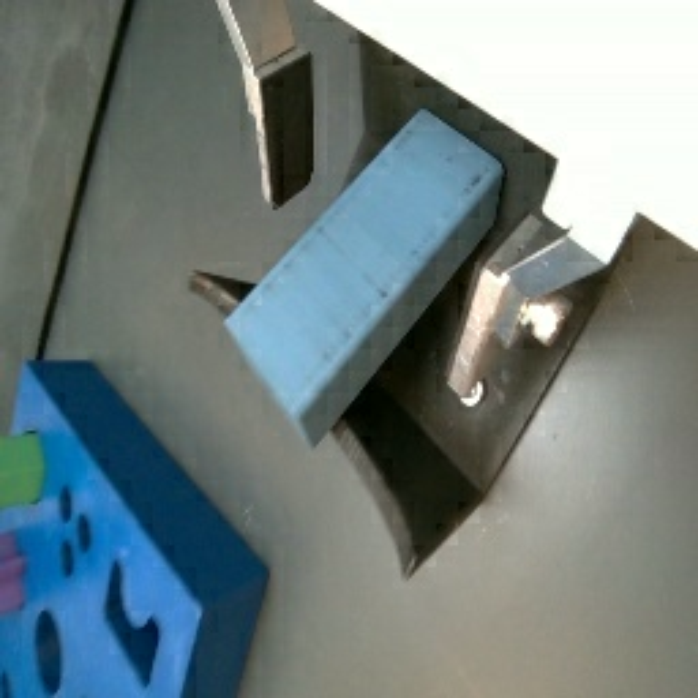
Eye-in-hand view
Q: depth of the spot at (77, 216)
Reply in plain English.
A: From the viewpoint of this photo, the spot at (77, 216) is 378 mm away.
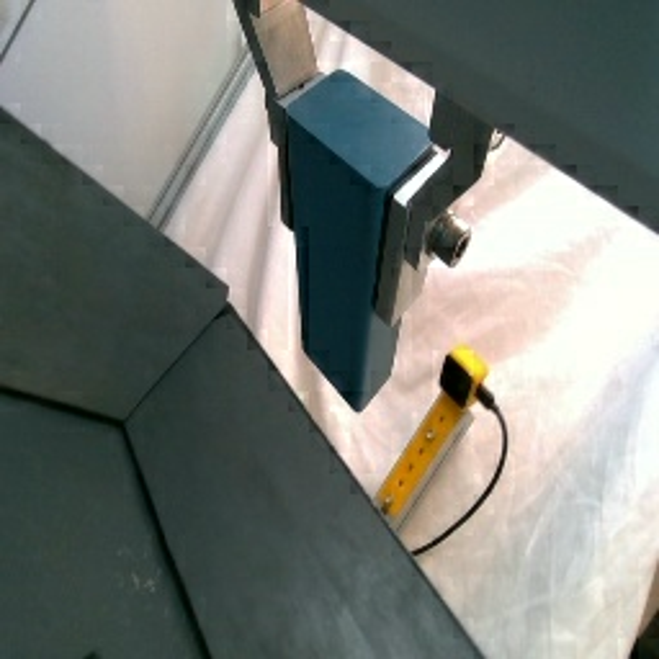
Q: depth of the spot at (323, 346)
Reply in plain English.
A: From the viewpoint of this photo, the spot at (323, 346) is 179 mm away.
